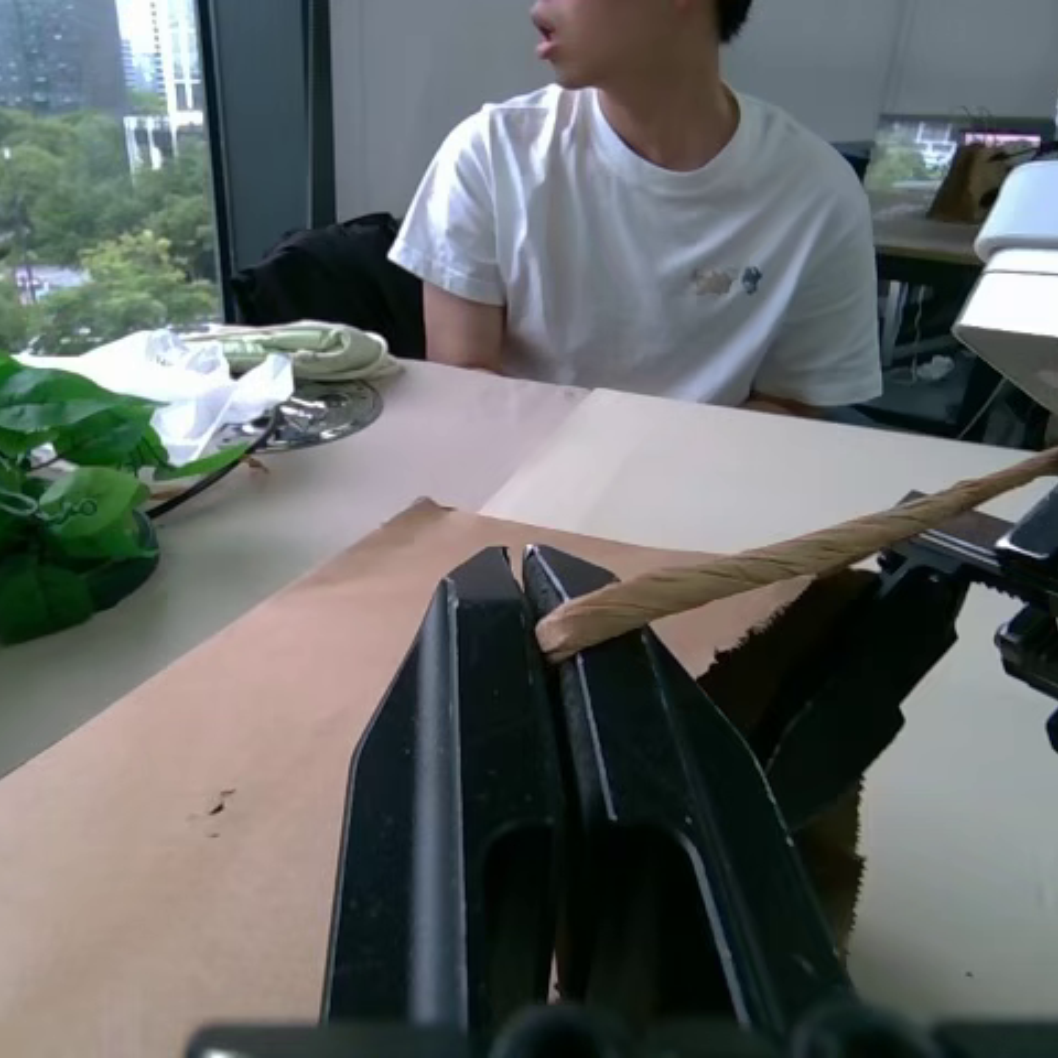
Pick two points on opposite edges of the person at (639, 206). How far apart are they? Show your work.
Real span ≈ 46.1 cm
Endpoints: (411, 206), (867, 206)
Span in pixels = 867 - 411 = 456 px
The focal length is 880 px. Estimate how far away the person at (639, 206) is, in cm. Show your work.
Depth = focal length · real span / span in pixels = 880 · 46.1 / 456 = 89.0 cm
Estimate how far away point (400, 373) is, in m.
0.82
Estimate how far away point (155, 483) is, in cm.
51.2
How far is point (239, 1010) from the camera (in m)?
0.12
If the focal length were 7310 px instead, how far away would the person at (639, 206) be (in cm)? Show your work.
Depth = focal length · real span / span in pixels = 7310 · 46.1 / 456 = 739.0 cm
